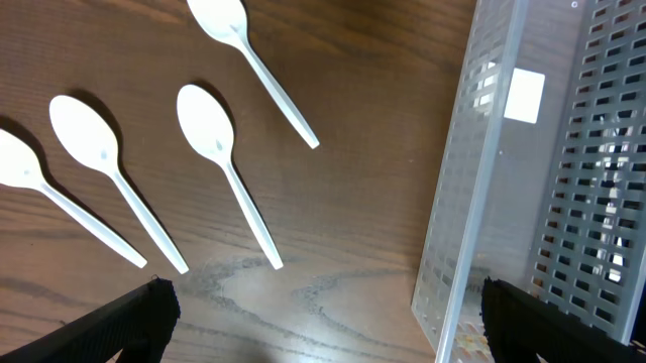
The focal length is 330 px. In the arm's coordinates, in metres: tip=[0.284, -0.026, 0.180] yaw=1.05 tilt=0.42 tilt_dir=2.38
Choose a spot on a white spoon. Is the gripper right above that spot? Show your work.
White spoon: at (229, 16)
Going straight down, the gripper lands at: (300, 210)
Offset right in the image ≈ -0.058 m
Offset up in the image ≈ 0.157 m
Image right, in the arm's axes = (cos(yaw), sin(yaw)) = (cos(1.05), sin(1.05)) = (0.498, 0.867)
Image up, in the arm's axes = (-sin(yaw), cos(yaw)) = (-0.867, 0.498)
Move = offset right × image right + offset up × image up = -0.058 × (0.498, 0.867) + 0.157 × (-0.867, 0.498) = (-0.165, 0.028) m
New position = tip + move = (0.284, -0.026) + (-0.165, 0.028) = (0.119, 0.002) m
Distance to move = √((-0.165)² + 0.028²) = 0.167 m
Lined up (within 0.02 m)? 0.167 ≥ 0.02, so no
